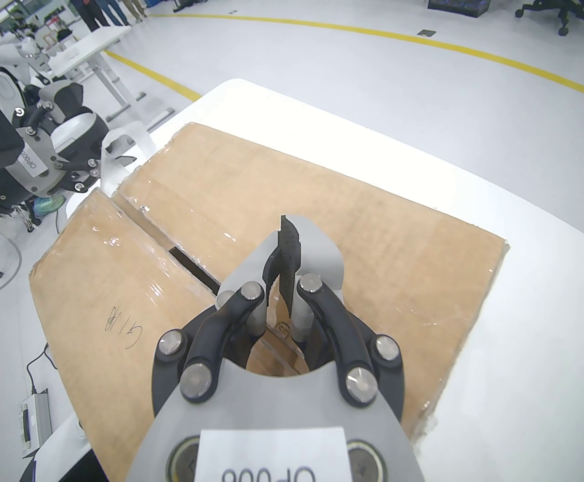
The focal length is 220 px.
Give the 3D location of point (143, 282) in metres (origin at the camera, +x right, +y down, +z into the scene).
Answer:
(-0.098, 0.033, 0.155)

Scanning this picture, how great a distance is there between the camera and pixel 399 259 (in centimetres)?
12.2

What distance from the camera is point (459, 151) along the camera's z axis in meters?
1.04

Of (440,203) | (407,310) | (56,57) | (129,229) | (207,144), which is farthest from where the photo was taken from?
(56,57)

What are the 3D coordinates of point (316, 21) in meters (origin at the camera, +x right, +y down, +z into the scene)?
(0.364, -2.166, 2.061)

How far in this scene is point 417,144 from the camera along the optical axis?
1113 millimetres

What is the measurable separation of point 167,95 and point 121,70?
1479 millimetres

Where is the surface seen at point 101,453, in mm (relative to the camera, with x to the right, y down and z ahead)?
(-105, 127, 116)

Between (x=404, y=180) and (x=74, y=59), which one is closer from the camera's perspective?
(x=404, y=180)

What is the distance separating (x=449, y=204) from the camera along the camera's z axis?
0.29 meters

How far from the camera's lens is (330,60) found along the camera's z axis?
1678 mm

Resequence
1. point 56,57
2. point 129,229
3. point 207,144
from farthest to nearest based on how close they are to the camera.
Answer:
point 56,57 > point 207,144 > point 129,229

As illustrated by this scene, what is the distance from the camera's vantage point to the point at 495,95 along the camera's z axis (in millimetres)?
1140

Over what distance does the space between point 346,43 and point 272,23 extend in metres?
1.12

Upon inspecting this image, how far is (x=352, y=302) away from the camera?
116 millimetres

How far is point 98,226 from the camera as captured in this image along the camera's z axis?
196 mm

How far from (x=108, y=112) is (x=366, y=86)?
2.37 metres

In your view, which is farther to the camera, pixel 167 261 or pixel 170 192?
pixel 170 192

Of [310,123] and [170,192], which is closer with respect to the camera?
[170,192]

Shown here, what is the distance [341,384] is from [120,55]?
478.1 cm

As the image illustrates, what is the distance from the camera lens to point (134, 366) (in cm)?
13.0

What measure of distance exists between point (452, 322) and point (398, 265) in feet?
0.12

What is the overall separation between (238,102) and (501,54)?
78.57 inches
